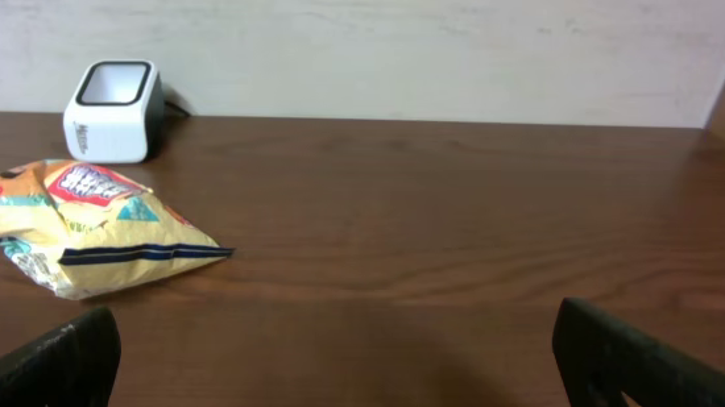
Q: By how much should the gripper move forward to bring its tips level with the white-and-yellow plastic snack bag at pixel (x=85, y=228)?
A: 19.1 centimeters ahead.
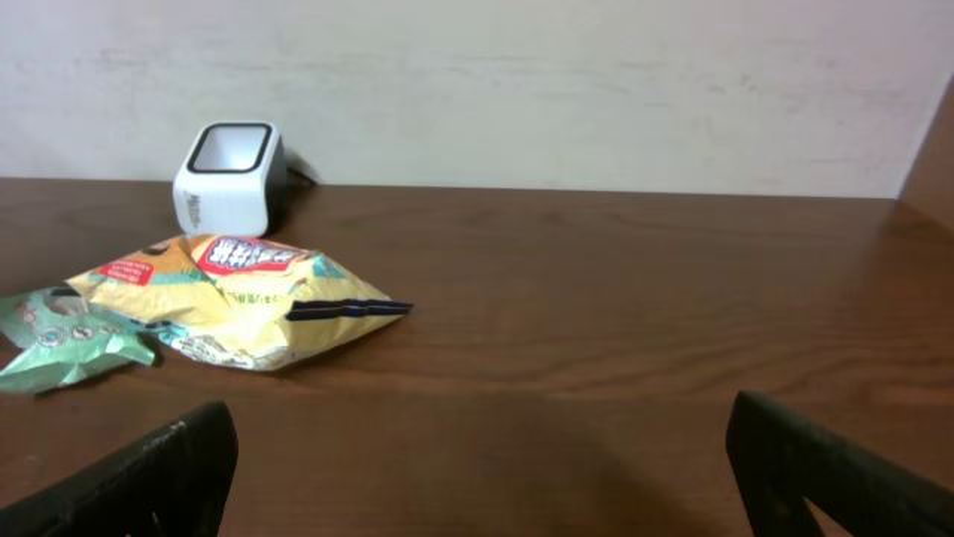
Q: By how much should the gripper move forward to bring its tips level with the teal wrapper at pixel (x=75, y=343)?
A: 18.9 centimeters ahead.
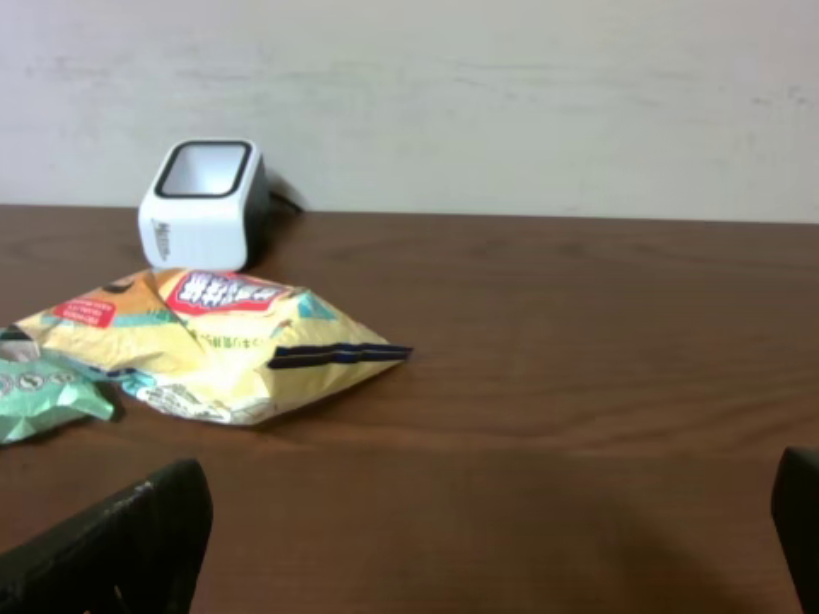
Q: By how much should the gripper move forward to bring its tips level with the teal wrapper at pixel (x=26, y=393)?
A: 18.9 centimeters ahead.
